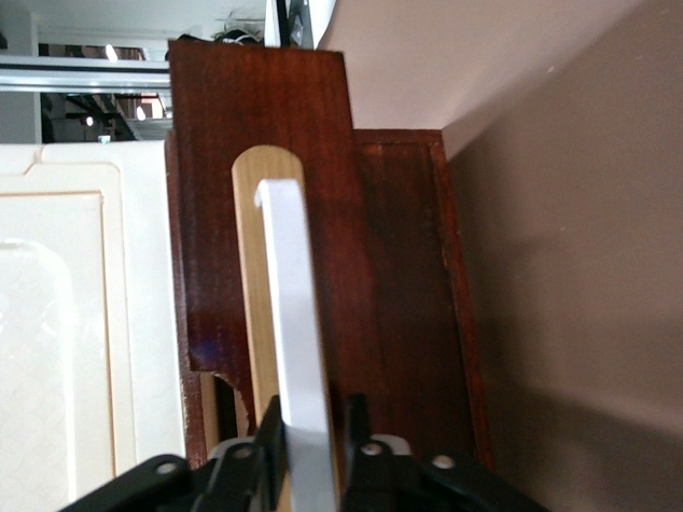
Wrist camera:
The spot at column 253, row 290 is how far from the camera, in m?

0.158 m

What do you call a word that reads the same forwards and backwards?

A palindrome

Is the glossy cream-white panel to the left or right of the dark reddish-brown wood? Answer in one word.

Left

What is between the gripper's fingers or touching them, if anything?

A long white bar

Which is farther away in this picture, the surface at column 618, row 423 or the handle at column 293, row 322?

The surface at column 618, row 423

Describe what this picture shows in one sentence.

A black gripper reaches toward a long white bar in front of a pale tan wooden piece on a dark reddish-brown wooden panel, with a white panel on the left and a plain pinkish-brown surface on the right.

